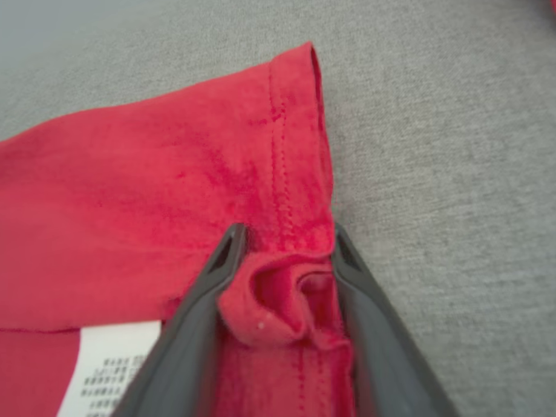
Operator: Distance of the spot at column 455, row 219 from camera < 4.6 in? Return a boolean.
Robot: True
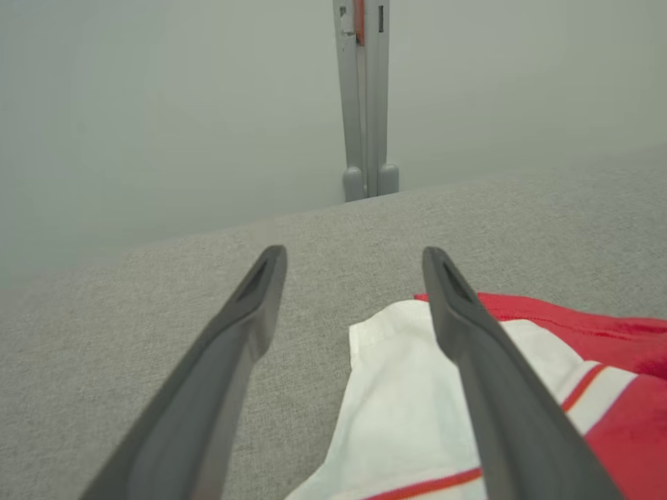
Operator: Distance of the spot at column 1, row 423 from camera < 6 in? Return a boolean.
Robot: False
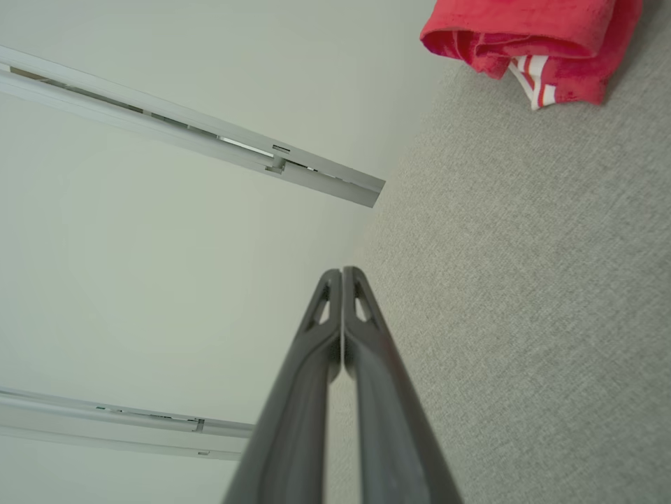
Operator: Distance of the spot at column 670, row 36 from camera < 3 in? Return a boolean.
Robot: False
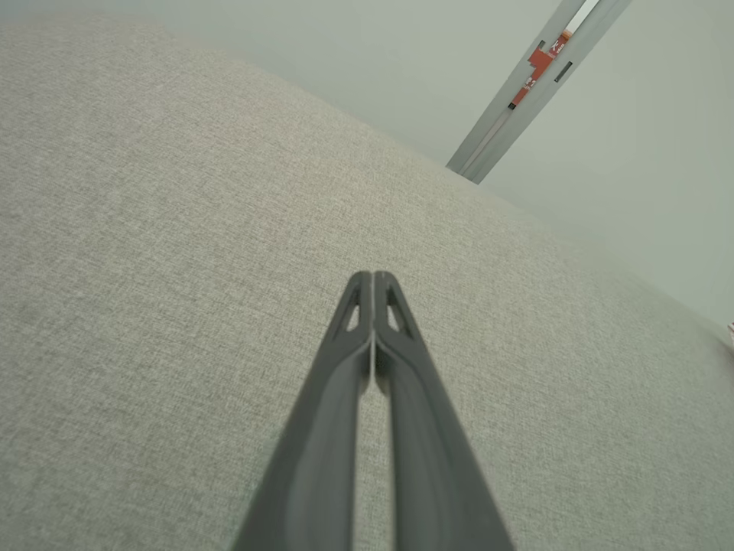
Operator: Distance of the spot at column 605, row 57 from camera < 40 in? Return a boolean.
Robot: True
